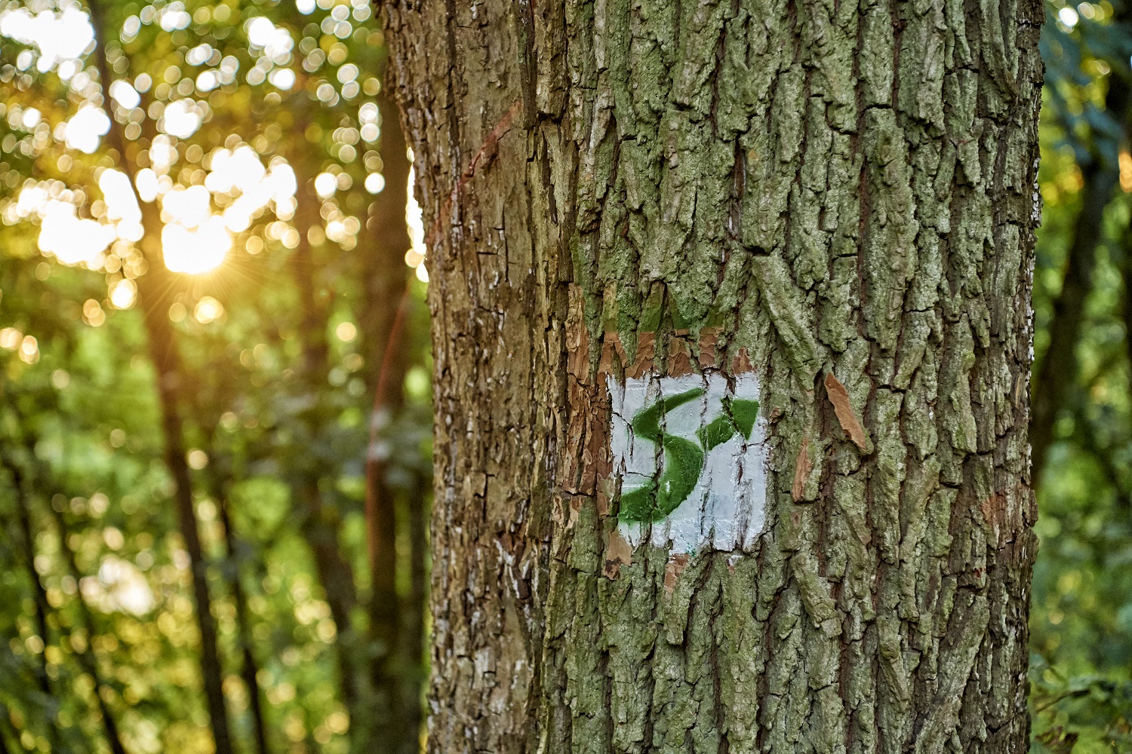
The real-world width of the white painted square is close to 0.098m.
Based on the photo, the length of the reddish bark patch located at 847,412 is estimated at 0.055m.
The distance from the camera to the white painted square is 0.647m.
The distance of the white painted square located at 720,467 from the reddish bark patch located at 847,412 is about 0.086m.
